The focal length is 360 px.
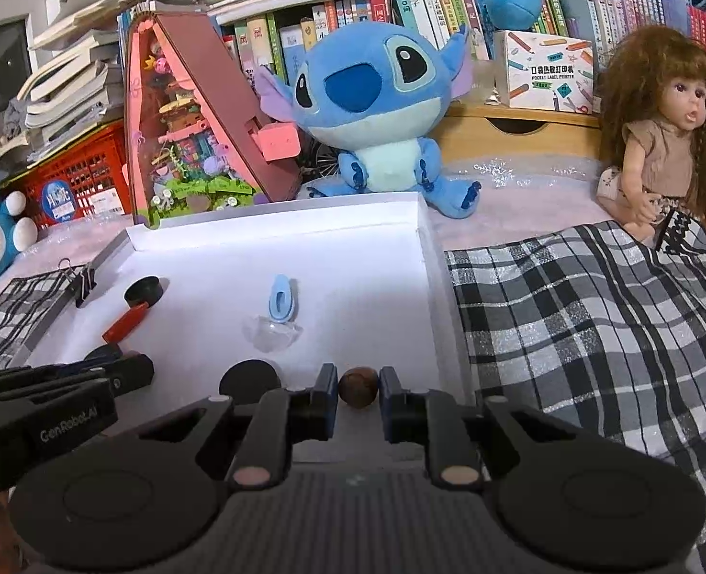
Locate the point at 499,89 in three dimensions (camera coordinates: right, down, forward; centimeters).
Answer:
(17.1, -23.2, 34.9)

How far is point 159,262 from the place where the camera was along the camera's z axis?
29.8cm

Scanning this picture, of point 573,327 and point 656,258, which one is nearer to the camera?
point 573,327

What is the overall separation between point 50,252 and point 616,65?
2.458 ft

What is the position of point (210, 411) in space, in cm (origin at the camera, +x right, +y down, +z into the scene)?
(-3.5, 3.0, 7.8)

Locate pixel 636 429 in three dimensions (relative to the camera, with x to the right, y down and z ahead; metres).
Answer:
(0.141, 0.071, 0.125)

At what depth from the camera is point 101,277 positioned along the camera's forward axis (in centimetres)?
27.6

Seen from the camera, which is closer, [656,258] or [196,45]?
[656,258]

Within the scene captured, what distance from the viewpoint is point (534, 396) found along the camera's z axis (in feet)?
0.505

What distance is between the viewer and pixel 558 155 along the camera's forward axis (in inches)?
13.85

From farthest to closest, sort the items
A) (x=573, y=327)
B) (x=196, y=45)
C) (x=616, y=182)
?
(x=616, y=182) → (x=196, y=45) → (x=573, y=327)

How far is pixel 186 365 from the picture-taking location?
0.652ft

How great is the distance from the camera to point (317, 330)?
21.2cm

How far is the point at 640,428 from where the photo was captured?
0.125 m

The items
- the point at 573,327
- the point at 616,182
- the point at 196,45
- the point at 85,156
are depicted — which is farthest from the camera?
the point at 85,156

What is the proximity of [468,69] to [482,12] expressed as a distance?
0.458 feet

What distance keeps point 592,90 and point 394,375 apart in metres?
0.428

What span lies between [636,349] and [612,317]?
0.084ft

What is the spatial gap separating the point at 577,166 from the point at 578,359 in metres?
0.304

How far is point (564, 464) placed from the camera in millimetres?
53

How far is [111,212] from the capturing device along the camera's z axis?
43.8 centimetres

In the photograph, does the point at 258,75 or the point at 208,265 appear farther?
the point at 258,75

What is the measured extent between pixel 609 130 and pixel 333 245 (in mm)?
333
